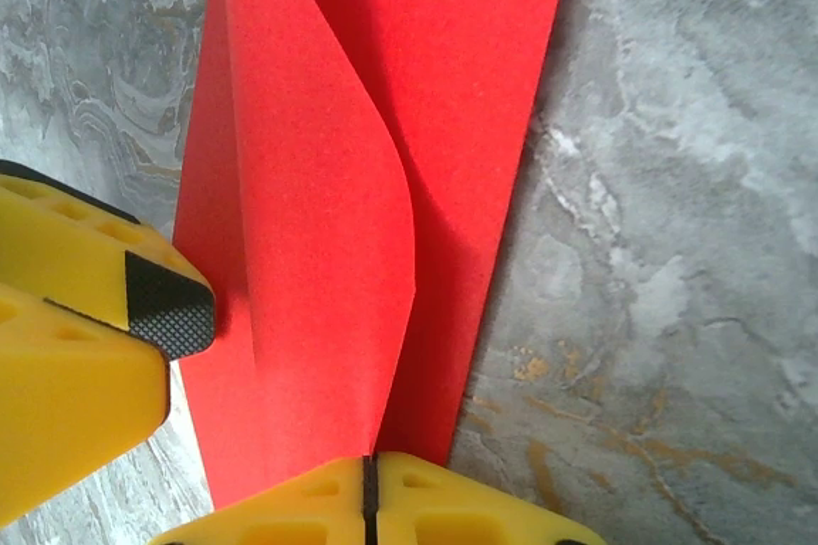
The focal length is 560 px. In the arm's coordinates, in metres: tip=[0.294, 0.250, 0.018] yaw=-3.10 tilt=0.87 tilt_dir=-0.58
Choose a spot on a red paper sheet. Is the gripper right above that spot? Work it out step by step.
Red paper sheet: pixel (440, 17)
Where the gripper would land: (395, 473)
Error right in the picture ≈ 0.018 m
Error up in the picture ≈ 0.072 m
Picture right, in the arm's axes = (cos(yaw), sin(yaw)) = (cos(-3.10), sin(-3.10)) = (-0.999, -0.042)
Picture up, in the arm's axes = (-sin(yaw), cos(yaw)) = (0.042, -0.999)
Move = error right · picture right + error up · picture up = 0.018 · (-0.999, -0.042) + 0.072 · (0.042, -0.999) = (-0.015, -0.073) m
New position = tip + move = (0.294, 0.250) + (-0.015, -0.073) = (0.279, 0.177) m
Distance to move = √((-0.015)² + (-0.073)²) = 0.075 m
Lined up (within 0.02 m)? 0.075 ≥ 0.02, so no
